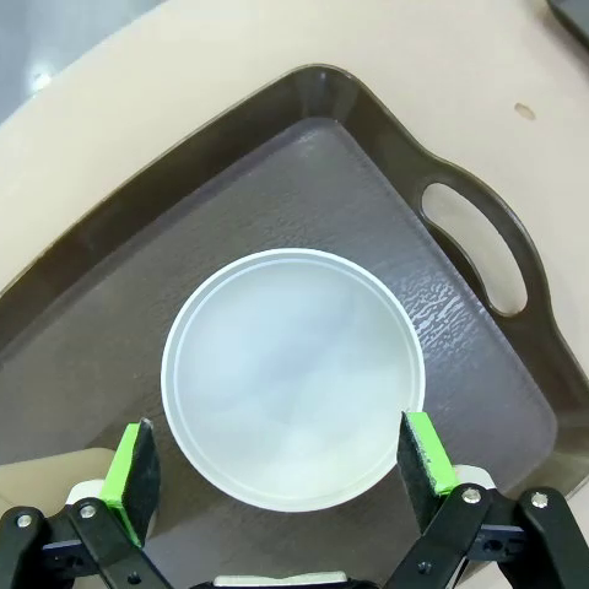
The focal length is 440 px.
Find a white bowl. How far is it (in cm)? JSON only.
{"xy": [292, 368], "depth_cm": 22.1}
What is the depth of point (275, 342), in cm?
22.0
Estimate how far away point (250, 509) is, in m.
0.231
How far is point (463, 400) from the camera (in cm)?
23.1
